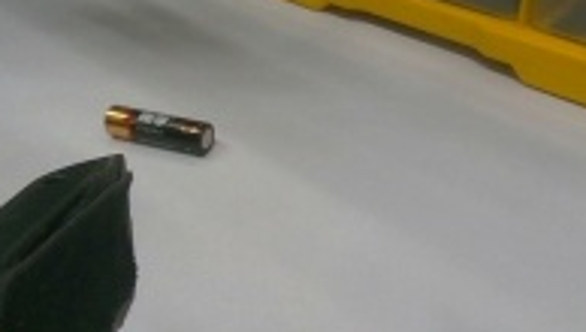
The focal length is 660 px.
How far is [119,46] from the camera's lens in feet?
1.240

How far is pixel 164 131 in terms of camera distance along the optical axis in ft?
0.945

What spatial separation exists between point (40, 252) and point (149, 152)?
0.730 ft

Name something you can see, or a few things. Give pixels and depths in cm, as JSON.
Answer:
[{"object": "organizer", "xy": [545, 46], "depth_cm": 30.4}]

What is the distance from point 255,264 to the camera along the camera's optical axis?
23.6 centimetres

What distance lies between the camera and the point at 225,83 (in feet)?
1.112

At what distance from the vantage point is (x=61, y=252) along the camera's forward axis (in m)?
0.079

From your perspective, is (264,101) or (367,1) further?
(367,1)

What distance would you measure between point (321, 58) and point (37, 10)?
0.194m

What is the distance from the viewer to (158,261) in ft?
0.789

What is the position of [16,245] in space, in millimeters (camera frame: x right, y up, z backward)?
(-30, -9, -74)

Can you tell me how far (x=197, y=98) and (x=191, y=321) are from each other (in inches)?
5.56

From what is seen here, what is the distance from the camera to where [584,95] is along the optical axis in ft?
0.985

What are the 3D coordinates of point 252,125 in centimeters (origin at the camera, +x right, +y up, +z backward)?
(-1.8, 1.9, -30.7)

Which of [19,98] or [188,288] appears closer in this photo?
[188,288]

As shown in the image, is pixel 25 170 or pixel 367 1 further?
pixel 367 1

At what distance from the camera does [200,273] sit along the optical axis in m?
0.234
